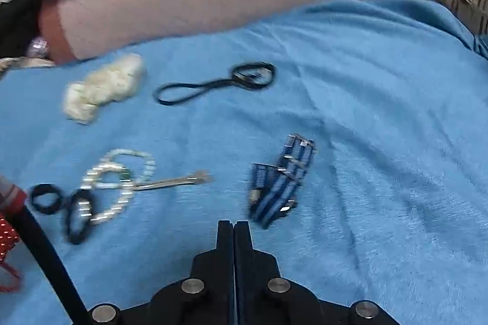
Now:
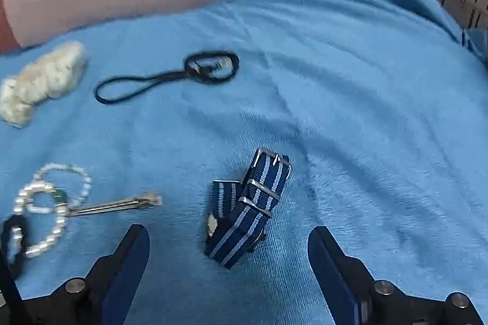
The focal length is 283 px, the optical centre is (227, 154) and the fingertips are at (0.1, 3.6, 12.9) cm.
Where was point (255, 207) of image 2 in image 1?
[287, 175]
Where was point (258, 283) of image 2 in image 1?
[289, 241]
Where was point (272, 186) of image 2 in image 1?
[301, 161]
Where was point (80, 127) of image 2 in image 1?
[141, 124]
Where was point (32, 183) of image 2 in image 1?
[101, 164]
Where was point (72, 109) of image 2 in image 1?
[134, 109]
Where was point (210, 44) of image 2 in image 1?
[251, 57]
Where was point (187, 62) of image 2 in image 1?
[232, 72]
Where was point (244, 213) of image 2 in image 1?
[279, 181]
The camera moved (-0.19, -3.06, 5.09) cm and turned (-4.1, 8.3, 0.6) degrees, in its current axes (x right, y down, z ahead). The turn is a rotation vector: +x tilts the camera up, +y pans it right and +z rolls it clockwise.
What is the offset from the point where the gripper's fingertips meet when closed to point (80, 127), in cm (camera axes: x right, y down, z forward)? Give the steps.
In image 1: (141, 124)
Lens distortion: too large to triangulate
Depth by eye ≈ 25.1 cm
Right of the camera ≈ -14.5 cm
Down from the camera ≈ -2.7 cm
From the fingertips = (right, down, depth) - fingertips = (-14.5, -2.7, 25.1) - (0.1, 3.6, 12.9) = (-14.6, -6.3, 12.2) cm
If I closed now, would that point be between the fingertips? no
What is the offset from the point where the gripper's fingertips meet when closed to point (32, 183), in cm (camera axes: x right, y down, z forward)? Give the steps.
In image 1: (101, 164)
Lens distortion: too large to triangulate
Depth by eye ≈ 20.5 cm
Right of the camera ≈ -17.2 cm
Down from the camera ≈ 2.5 cm
From the fingertips = (right, down, depth) - fingertips = (-17.2, 2.5, 20.5) - (0.1, 3.6, 12.9) = (-17.3, -1.1, 7.6) cm
If I closed now, would that point be between the fingertips? no
